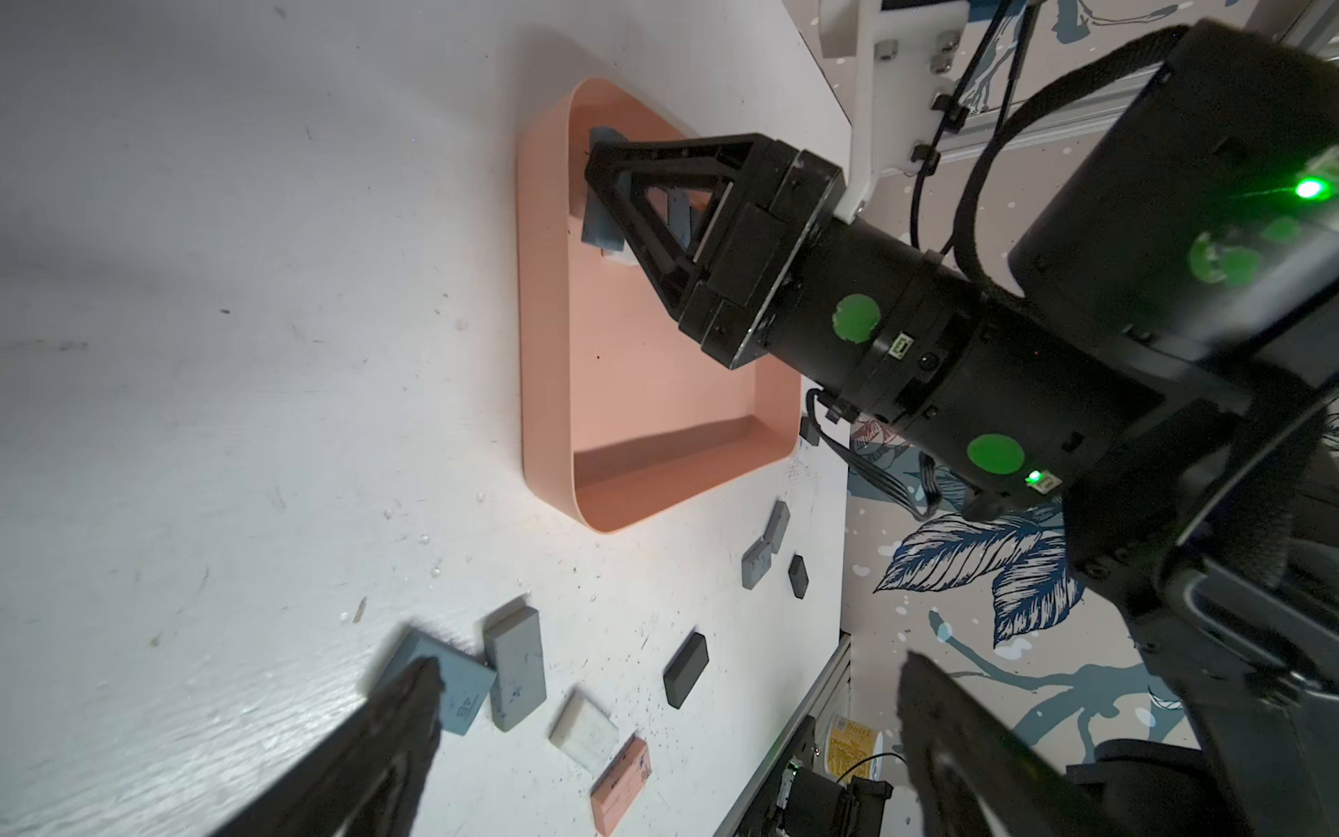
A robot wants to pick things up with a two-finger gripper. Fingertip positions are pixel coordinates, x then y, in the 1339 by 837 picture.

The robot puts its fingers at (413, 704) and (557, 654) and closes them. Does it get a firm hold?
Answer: Yes

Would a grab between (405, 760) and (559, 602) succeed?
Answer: Yes

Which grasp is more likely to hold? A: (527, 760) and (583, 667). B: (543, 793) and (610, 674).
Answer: B

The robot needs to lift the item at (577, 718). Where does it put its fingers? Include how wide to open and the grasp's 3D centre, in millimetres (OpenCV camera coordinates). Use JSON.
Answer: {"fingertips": [[558, 782], [605, 688]], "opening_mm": 47, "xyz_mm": [-47, 170, 264]}

